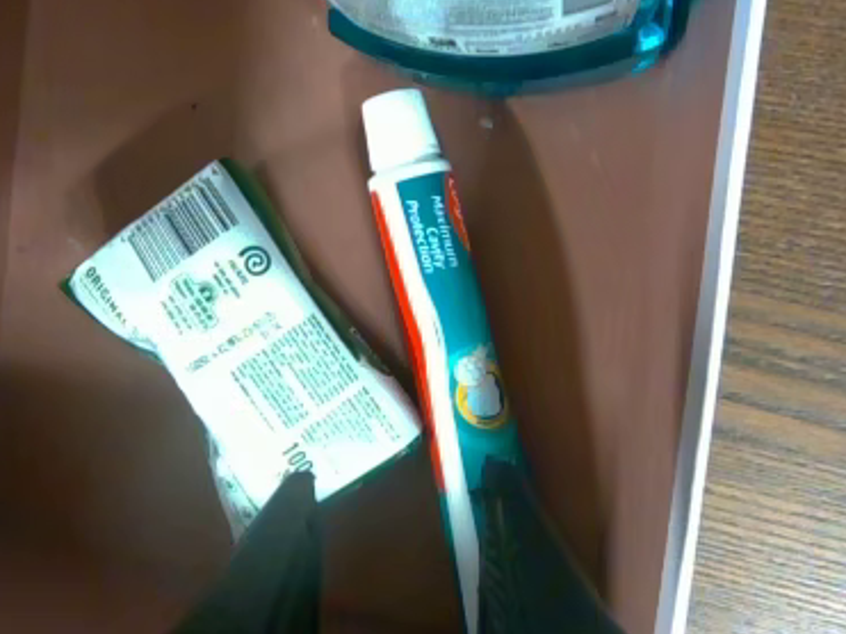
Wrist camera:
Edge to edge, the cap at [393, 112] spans 1.6cm.
